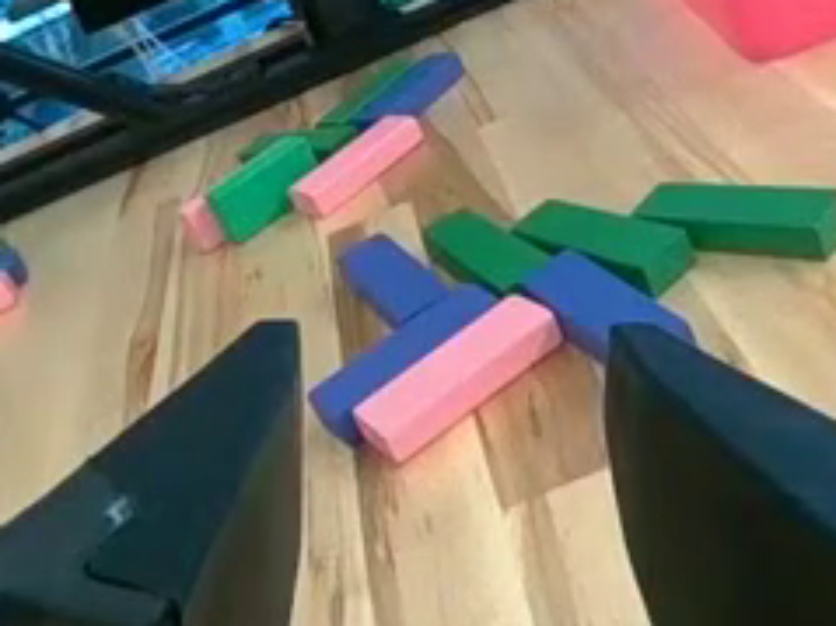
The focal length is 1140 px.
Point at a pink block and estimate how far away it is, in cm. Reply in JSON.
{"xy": [508, 340], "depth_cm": 38.8}
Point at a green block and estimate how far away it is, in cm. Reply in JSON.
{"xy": [736, 218], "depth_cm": 40.1}
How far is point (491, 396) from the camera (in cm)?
38.9
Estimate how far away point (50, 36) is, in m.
1.146
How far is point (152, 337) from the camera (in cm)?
53.5
